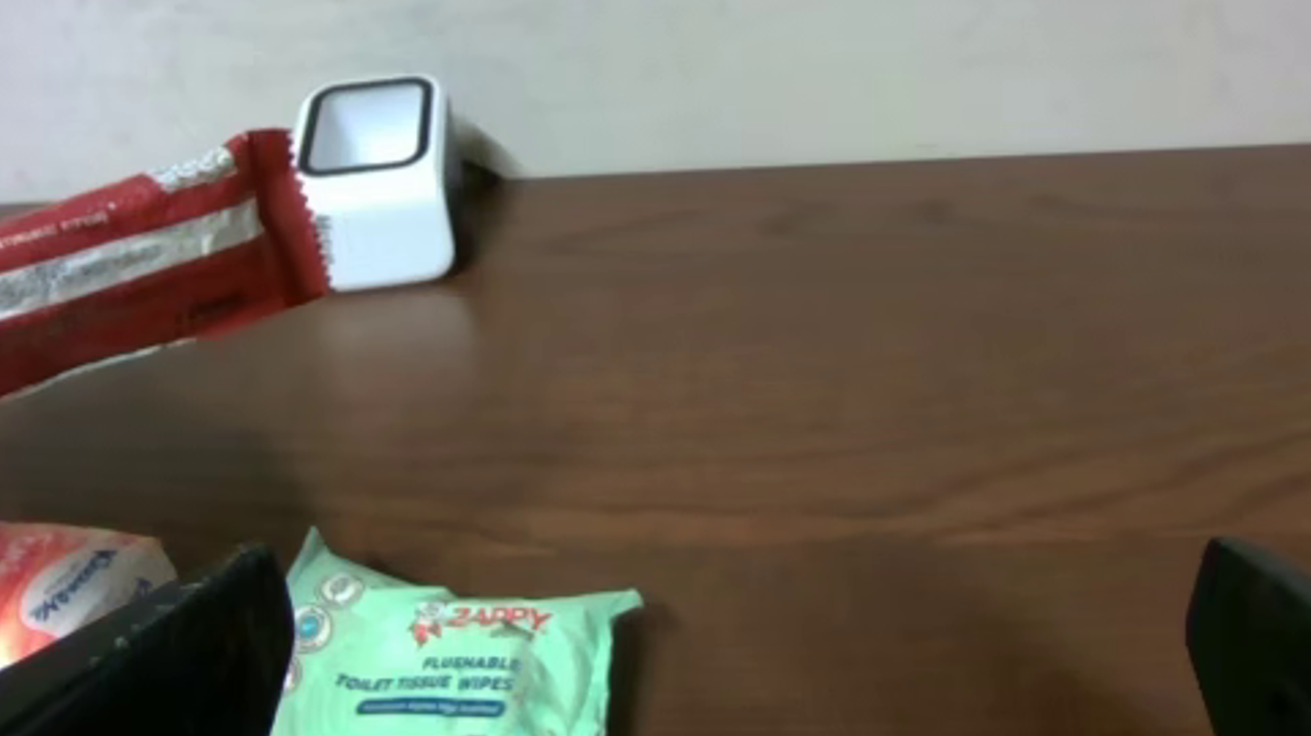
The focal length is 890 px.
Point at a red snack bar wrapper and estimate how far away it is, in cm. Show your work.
Position in the image: (175, 254)
Endpoints: (51, 208), (101, 358)
Span in the image = √((101 − 51)² + (358 − 208)²) = 158 px
Real span ≈ 3.3 cm
Distance = focal length × real span ÷ span in the image = 890 × 3.3 ÷ 158 = 18.6 cm
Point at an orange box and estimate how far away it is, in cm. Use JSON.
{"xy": [28, 579], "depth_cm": 28.0}
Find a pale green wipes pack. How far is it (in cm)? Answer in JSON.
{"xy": [448, 688], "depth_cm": 24.1}
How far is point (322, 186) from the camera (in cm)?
46.6
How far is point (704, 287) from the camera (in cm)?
47.1
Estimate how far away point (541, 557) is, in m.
0.315
